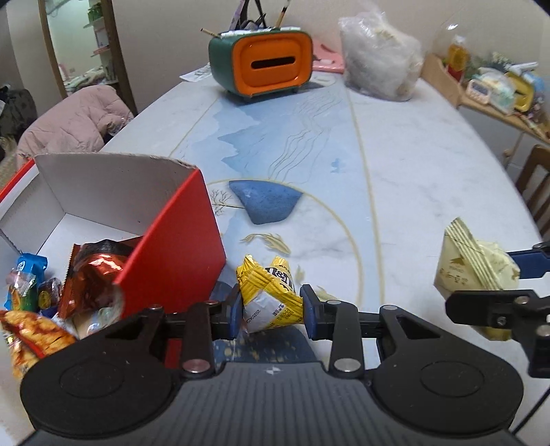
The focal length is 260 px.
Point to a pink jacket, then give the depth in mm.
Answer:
(72, 123), 653 mm

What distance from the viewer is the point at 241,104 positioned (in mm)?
468

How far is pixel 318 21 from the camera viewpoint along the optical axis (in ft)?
2.20

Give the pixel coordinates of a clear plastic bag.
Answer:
(382, 54)

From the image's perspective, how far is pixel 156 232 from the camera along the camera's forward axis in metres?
0.13

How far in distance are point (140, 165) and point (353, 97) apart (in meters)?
0.49

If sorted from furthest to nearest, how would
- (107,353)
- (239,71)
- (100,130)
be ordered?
1. (100,130)
2. (239,71)
3. (107,353)

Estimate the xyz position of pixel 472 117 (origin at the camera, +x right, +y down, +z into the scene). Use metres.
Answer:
(0.557, -0.311, 0.504)

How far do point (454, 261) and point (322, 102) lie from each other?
1.469ft

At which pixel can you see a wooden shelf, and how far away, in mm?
(441,78), 550 mm

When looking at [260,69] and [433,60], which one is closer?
[260,69]

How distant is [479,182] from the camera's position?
1.007 feet

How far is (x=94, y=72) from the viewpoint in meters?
2.37

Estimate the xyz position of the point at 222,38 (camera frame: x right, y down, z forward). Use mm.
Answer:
(-95, -368, 390)

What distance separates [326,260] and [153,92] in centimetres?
113.9

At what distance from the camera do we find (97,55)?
7.484 feet

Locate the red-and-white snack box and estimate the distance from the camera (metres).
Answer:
(171, 240), 0.143 metres

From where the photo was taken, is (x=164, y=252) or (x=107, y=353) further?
(x=164, y=252)

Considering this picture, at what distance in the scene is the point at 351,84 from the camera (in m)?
0.53

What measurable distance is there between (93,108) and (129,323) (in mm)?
1012

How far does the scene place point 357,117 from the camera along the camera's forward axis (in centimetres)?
42.3

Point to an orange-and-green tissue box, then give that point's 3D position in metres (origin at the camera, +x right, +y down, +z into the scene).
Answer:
[264, 65], at (-0.015, -0.317, 0.425)
